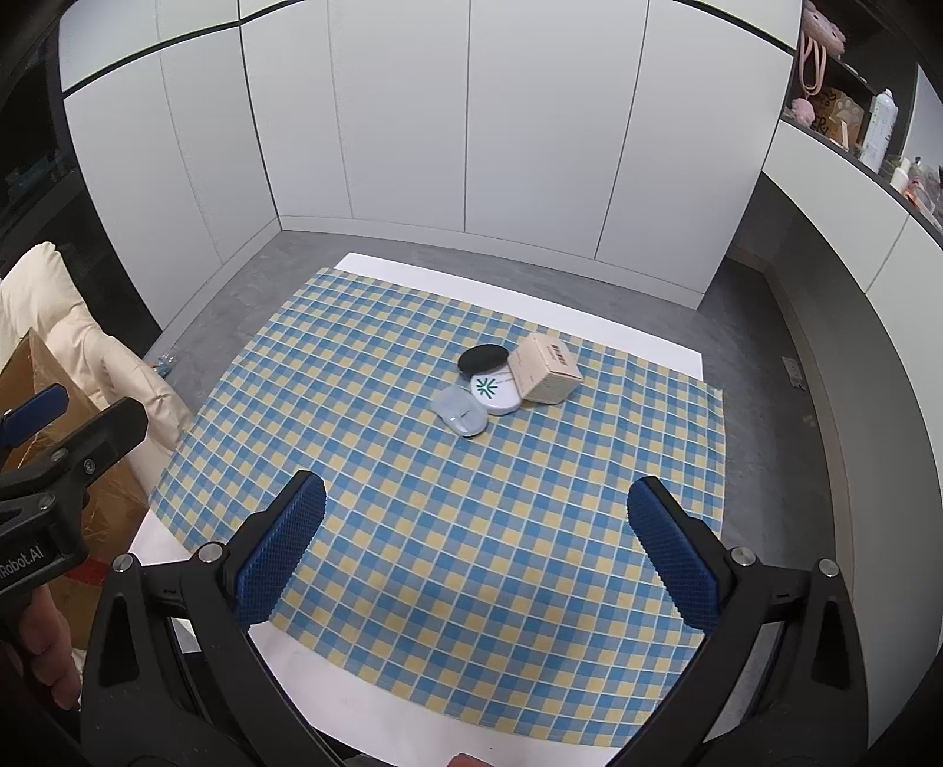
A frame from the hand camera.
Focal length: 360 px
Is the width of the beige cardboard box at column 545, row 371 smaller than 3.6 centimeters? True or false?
False.
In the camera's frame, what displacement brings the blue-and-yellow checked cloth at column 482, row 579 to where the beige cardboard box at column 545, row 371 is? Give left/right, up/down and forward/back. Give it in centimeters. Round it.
Right: 6 centimeters, up: 17 centimeters and forward: 6 centimeters.
